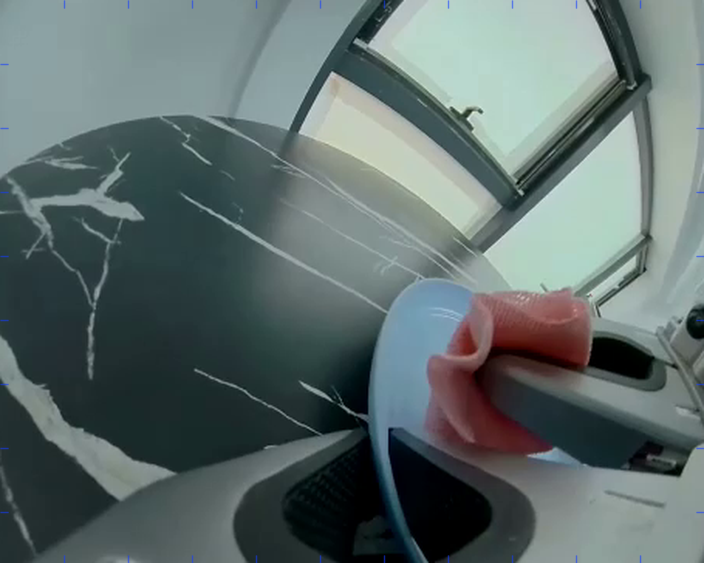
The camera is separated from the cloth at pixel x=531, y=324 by 74 millimetres.
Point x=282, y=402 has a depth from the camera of 95 millimetres.
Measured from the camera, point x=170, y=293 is 102 millimetres away.
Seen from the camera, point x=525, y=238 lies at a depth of 1101 millimetres.
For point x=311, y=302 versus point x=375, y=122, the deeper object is point x=375, y=122.
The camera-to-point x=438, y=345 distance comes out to 159 millimetres.
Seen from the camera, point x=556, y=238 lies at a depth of 1130 millimetres.
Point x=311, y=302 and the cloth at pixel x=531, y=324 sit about 119 millimetres from each other.
